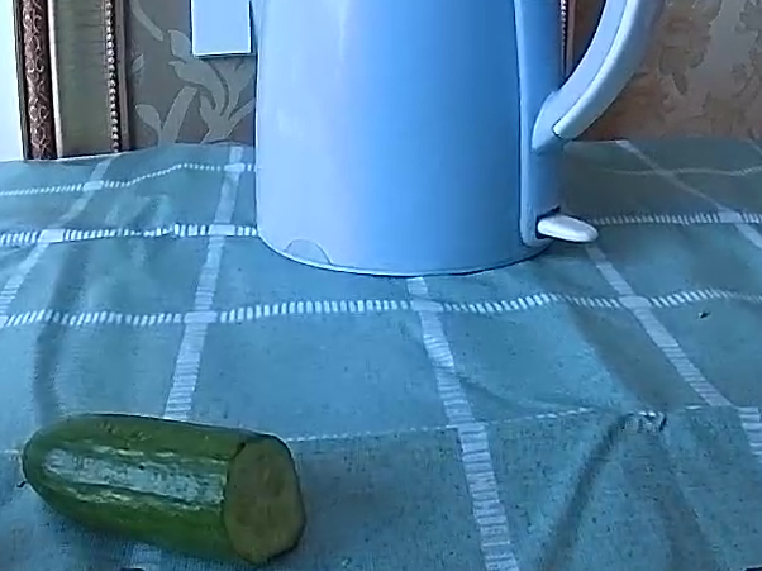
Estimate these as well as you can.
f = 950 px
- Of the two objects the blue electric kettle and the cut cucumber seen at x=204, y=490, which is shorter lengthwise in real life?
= cut cucumber
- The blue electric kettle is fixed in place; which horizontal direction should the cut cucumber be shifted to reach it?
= right
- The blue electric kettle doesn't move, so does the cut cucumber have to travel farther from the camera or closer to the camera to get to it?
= farther
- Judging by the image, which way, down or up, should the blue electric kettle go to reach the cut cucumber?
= down
